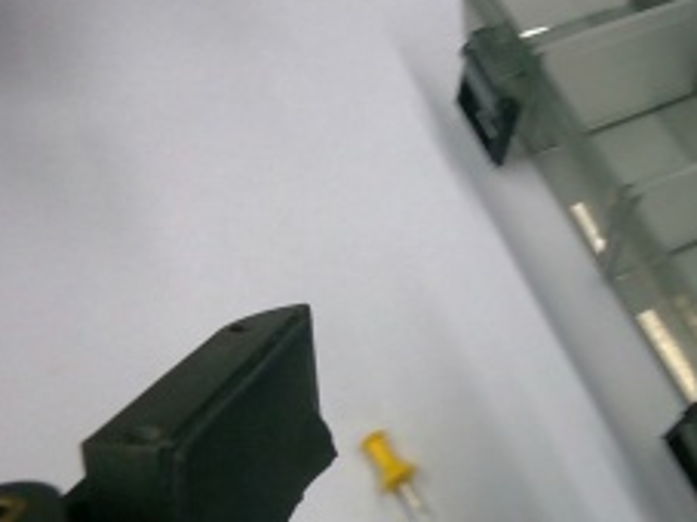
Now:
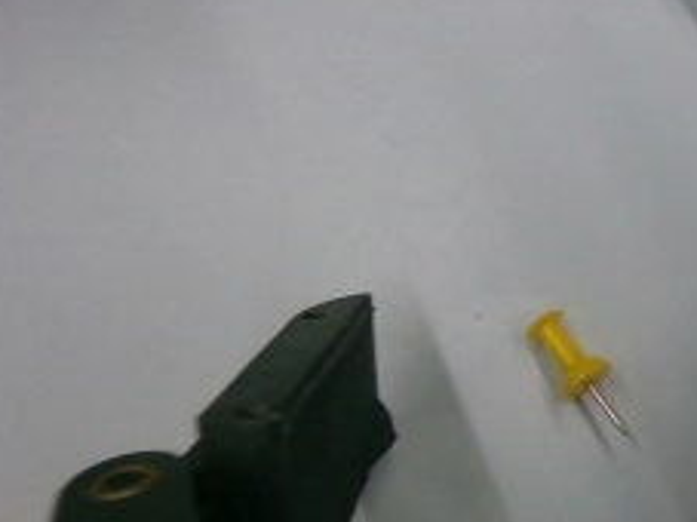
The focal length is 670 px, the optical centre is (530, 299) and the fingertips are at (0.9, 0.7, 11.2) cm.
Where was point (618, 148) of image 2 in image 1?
[431, 311]
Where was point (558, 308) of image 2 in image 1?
[383, 428]
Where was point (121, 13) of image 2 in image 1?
[63, 202]
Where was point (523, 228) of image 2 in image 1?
[362, 371]
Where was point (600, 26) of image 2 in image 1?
[422, 220]
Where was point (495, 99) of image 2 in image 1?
[345, 276]
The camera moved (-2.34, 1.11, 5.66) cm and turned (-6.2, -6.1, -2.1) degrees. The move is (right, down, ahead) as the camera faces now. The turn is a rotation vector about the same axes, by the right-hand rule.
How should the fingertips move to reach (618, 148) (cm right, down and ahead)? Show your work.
Same point in image 1: (431, 311)
Lens distortion: small
Corrected for the turn = (431, 311) rotated by (6.2, 6.1, 2.1) degrees = (504, 236)
Disparity in x = 504 − 618 = -114 px
Pixels from centre = 504 − 530 = -26 px
Depth = (focal length × move right − pixels from centre × move ahead) / disparity = (670 × (-2.34) − (-26) × 5.66) / (-114) = (-1567.8 − (-147.16)) / (-114) = -1420.64 / (-114) = 12.5 cm
Right of the camera = (x − centre x) × depth / focal length = (618 − 530) × 12.5 / 670 = 1.6 cm
Down from the camera = (y − centre y) × depth / focal length = (148 − 299) × 12.5 / 670 = -2.8 cm
Offset = (right, down, depth) − fingertips = (1.6, -2.8, 12.5) − (0.9, 0.7, 11.2) = (0.7, -3.5, 1.3) cm
Between the fingers? no
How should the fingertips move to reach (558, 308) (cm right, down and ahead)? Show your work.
Same point in image 1: (383, 428)
Lens distortion: small
Corrected for the turn = (383, 428) rotated by (6.2, 6.1, 2.1) degrees = (455, 348)
Disparity in x = 455 − 558 = -103 px
Pixels from centre = 455 − 530 = -75 px
Depth = (focal length × move right − pixels from centre × move ahead) / disparity = (670 × (-2.34) − (-75) × 5.66) / (-103) = (-1567.8 − (-424.5)) / (-103) = -1143.3 / (-103) = 11.1 cm
Right of the camera = (x − centre x) × depth / focal length = (558 − 530) × 11.1 / 670 = 0.5 cm
Down from the camera = (y − centre y) × depth / focal length = (308 − 299) × 11.1 / 670 = 0.1 cm
Offset = (right, down, depth) − fingertips = (0.5, 0.1, 11.1) − (0.9, 0.7, 11.2) = (-0.4, -0.6, -0.1) cm
Between the fingers? yes
